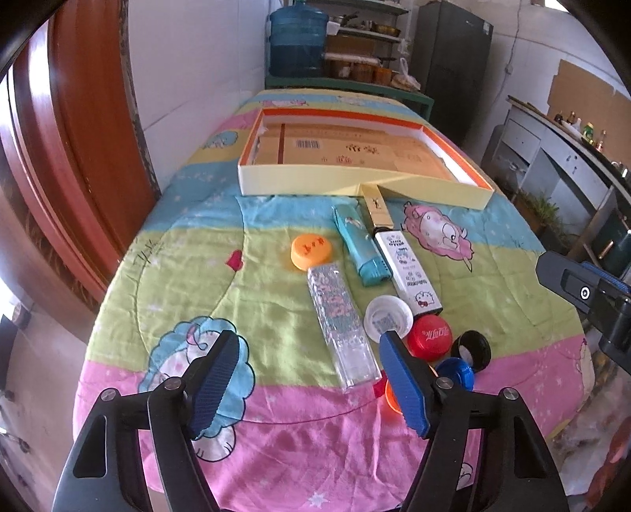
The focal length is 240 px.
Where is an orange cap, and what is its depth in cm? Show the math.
Position in the image: (312, 249)
Opposite edges: (291, 257), (330, 243)
Apparent size = sqrt((330 - 291)^2 + (257 - 243)^2) = 41 px
True size: about 3.1 cm
Depth = focal length * true size / apparent size = 240 * 3.1 / 41 = 18.1 cm
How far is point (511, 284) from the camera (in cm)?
18.0
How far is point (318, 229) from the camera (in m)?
0.20
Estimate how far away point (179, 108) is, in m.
0.23
